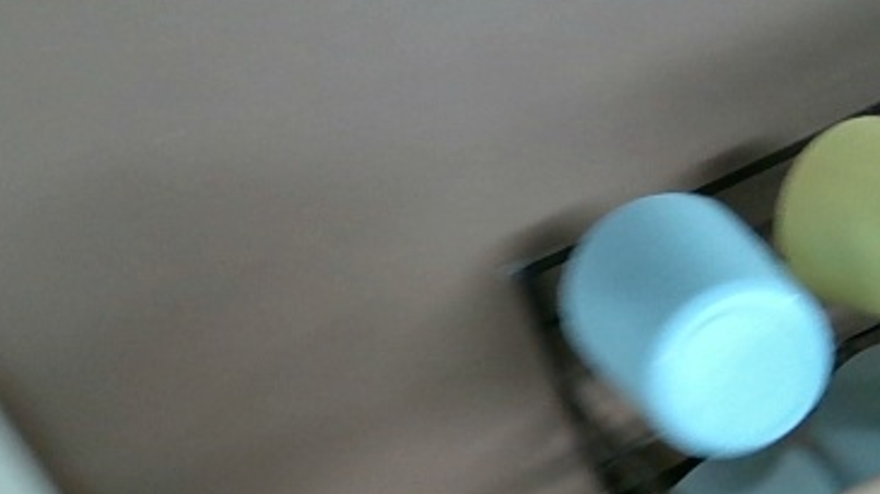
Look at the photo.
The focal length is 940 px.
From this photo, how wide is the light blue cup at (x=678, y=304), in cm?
Just about 6.7 cm.
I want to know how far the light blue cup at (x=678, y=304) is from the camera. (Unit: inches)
Maybe 11.6 in.
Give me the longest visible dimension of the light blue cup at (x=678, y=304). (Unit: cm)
I make the light blue cup at (x=678, y=304) about 9.9 cm.
